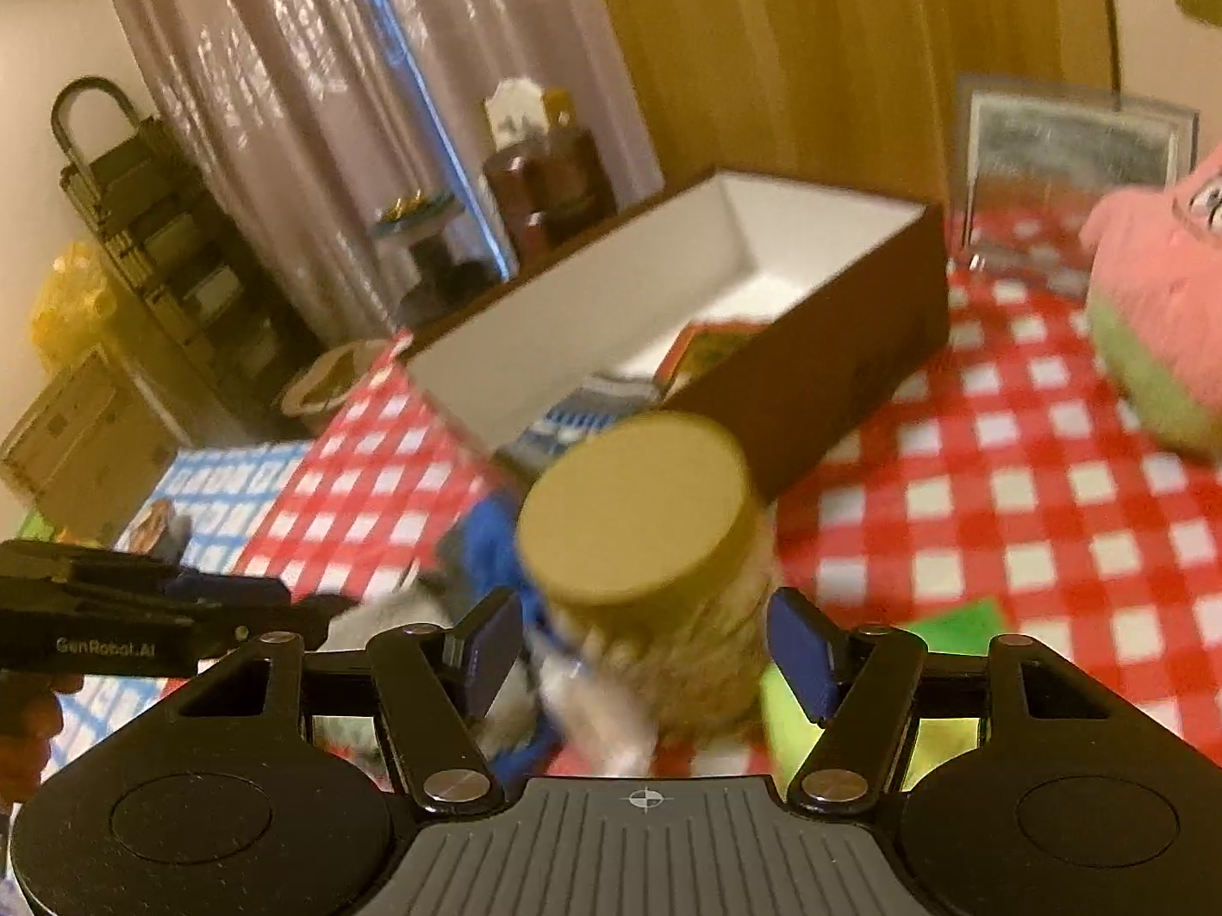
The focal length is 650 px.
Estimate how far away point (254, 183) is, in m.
1.725
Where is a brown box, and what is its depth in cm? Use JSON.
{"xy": [850, 271], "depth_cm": 35.4}
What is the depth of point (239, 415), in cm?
189.6
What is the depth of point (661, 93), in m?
0.581
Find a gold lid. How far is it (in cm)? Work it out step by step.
Pixel: (639, 524)
Opposite edges: (544, 592), (742, 453)
Size in pixels = √((742 − 544)² + (592 − 453)²) = 242 px
Real size ≈ 8.9 cm
Depth = focal length × real size / size in pixels = 650 × 8.9 / 242 = 23.9 cm
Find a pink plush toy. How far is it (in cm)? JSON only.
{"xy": [1194, 329], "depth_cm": 25.1}
